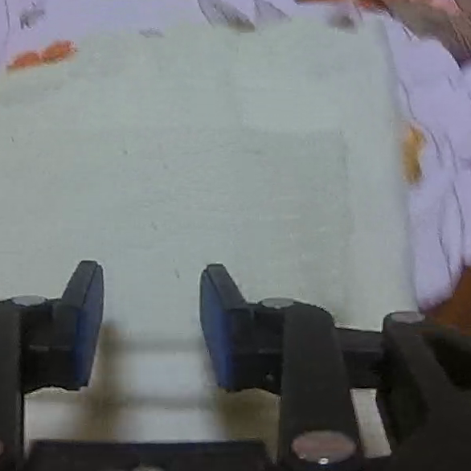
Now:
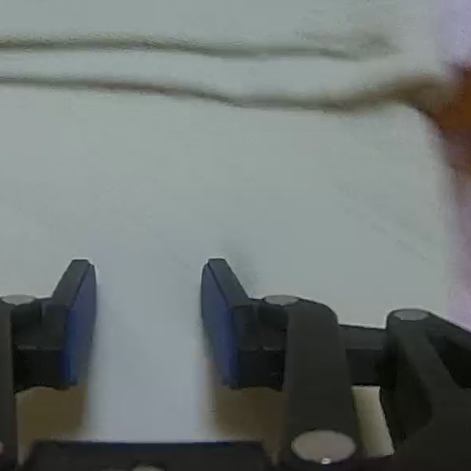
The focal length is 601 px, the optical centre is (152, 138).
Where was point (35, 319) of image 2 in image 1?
on the gripper
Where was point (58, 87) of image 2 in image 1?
out of view
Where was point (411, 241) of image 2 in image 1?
out of view
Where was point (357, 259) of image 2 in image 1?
out of view
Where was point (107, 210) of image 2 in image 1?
out of view
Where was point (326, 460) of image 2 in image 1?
on the gripper
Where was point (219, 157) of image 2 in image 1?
out of view
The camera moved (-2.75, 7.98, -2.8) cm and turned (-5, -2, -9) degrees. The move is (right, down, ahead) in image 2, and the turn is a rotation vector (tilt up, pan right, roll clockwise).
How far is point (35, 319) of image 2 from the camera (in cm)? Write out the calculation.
Match in image 1: it moves with the camera, so can't triangulate
Estimated depth ≈ 10.0 cm
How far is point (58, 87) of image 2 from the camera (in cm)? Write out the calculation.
Match in image 1: out of view, so can't triangulate
Estimated depth ≈ 22.4 cm
